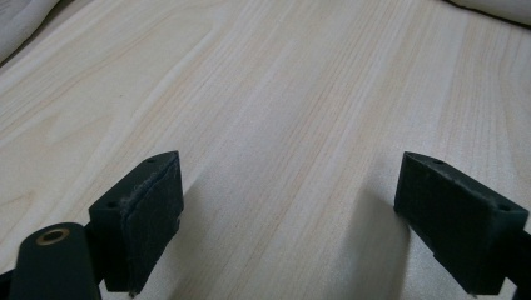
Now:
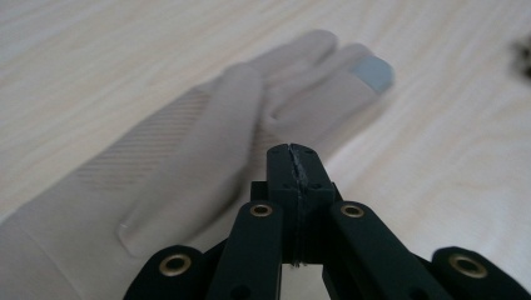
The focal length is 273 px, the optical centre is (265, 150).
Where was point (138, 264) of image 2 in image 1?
out of view
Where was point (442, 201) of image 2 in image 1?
[173, 22]
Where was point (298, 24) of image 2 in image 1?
out of view
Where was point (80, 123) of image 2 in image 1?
out of view
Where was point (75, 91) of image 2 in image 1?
out of view
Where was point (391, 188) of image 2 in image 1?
[129, 22]
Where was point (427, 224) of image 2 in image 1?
[157, 38]
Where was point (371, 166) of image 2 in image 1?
[114, 12]
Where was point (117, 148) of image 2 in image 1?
out of view
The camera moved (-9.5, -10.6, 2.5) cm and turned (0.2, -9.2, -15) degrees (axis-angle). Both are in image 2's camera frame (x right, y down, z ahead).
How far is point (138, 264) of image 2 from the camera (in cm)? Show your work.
Match in image 1: out of view, so can't triangulate
Depth by eye ≈ 11.0 cm
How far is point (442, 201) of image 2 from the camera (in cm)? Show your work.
Match in image 1: (173, 22)
Lens distortion: small
Without the rotation = (173, 22) rotated by (-0.2, 9.2, 15) degrees = (254, 14)
Disparity in x = 254 - 442 = -188 px
Pixels from centre = 254 - 265 = -11 px
Depth = (focal length · move right - pixels from centre · move ahead) / disparity = (273 · (-9.5) - (-11) · 2.5) / (-188) = (-2593.5 - (-27.5)) / (-188) = -2566 / (-188) = 13.6 cm
